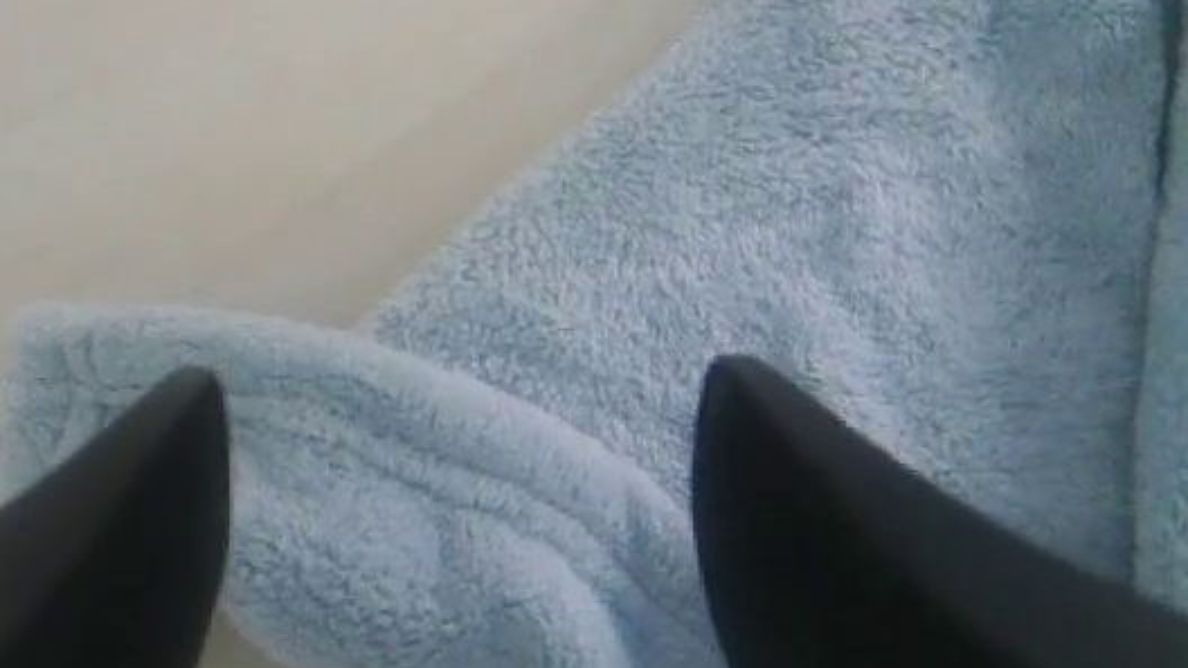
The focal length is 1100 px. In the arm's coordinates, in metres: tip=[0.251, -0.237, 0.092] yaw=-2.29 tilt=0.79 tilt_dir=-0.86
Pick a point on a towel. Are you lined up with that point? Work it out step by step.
Towel: at (829, 226)
Going straight down, the gripper lands at: (411, 567)
Gap right in the image ≈ 0.097 m
Gap up in the image ≈ 0.079 m
Image right, in the arm's axes = (cos(yaw), sin(yaw)) = (cos(-2.29), sin(-2.29)) = (-0.659, -0.752)
Image up, in the arm's axes = (-sin(yaw), cos(yaw)) = (0.752, -0.659)
Move = gap right · image right + gap up · image up = 0.097 · (-0.659, -0.752) + 0.079 · (0.752, -0.659) = (-0.005, -0.125) m
Goal = tip + move = (0.251, -0.237) + (-0.005, -0.125) = (0.246, -0.362) m
Distance to move = √((-0.005)² + (-0.125)²) = 0.125 m
Lined up (within 0.02 m)? 0.125 ≥ 0.02, so no
